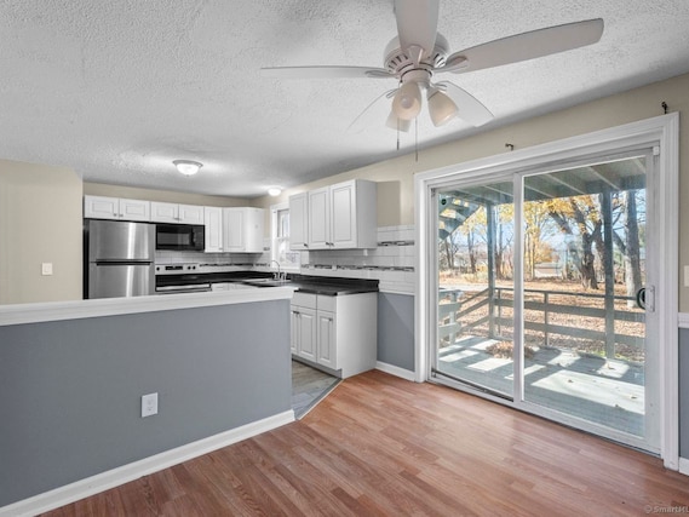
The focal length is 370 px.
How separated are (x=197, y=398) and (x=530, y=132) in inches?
115

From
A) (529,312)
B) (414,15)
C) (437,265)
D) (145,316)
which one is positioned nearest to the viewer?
(414,15)

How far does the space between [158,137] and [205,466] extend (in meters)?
2.53

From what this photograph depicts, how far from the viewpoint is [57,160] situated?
3.83 m

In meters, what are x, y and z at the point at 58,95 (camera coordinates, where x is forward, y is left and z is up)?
(2.31, 1.73, 0.99)

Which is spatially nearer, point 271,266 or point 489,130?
point 489,130

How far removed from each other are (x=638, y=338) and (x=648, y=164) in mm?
1102

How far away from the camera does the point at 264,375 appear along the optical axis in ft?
8.56

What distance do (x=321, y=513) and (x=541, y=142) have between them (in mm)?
2689

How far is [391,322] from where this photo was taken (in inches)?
149

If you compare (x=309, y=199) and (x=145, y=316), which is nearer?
(x=145, y=316)

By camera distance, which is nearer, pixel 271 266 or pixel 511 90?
pixel 511 90

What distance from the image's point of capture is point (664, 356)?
2.07m

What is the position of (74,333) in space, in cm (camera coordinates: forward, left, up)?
(191, 135, -38)

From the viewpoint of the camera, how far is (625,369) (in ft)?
7.79

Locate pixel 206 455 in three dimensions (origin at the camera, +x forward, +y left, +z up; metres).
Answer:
(2.28, 0.84, -1.20)

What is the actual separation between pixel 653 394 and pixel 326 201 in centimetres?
323

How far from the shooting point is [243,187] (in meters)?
5.25

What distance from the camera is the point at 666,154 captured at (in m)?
2.03

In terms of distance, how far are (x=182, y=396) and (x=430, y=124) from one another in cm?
252

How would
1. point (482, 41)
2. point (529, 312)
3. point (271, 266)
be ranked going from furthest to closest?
point (271, 266)
point (529, 312)
point (482, 41)

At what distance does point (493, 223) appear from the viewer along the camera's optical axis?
308 cm

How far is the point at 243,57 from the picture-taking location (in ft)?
6.14
